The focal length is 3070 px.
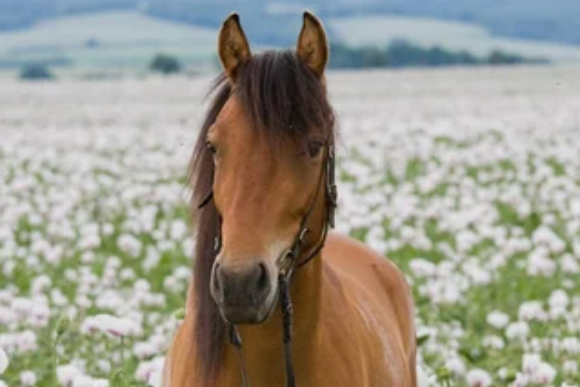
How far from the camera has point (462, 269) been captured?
1082 inches

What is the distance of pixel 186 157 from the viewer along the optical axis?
5061 cm

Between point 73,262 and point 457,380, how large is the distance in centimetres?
1284

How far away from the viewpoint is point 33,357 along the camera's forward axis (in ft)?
64.1

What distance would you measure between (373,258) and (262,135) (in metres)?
5.54

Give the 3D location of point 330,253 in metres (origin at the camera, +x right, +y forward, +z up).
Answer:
(0.18, 14.07, -0.28)

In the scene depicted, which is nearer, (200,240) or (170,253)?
(200,240)

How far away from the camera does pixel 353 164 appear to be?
147ft

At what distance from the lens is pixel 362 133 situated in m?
57.6

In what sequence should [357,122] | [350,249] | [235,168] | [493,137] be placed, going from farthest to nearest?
[357,122] > [493,137] > [350,249] > [235,168]

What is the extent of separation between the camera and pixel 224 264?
8619 mm

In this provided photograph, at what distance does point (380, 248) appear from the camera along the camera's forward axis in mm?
28595

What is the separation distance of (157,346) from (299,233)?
9.50 m

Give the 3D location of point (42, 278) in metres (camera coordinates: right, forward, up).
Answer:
(-1.78, 22.09, -0.61)

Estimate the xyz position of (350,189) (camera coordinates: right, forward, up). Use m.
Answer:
(0.77, 39.31, 0.05)

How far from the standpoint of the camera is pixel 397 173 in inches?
1699

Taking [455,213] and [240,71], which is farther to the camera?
[455,213]

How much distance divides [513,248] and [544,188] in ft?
32.6

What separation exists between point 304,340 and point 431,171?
32.8 metres

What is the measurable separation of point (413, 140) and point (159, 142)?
5.40m

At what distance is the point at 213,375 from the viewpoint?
10208mm

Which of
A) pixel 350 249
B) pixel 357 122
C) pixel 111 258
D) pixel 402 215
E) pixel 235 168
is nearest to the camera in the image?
pixel 235 168

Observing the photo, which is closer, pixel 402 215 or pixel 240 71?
pixel 240 71
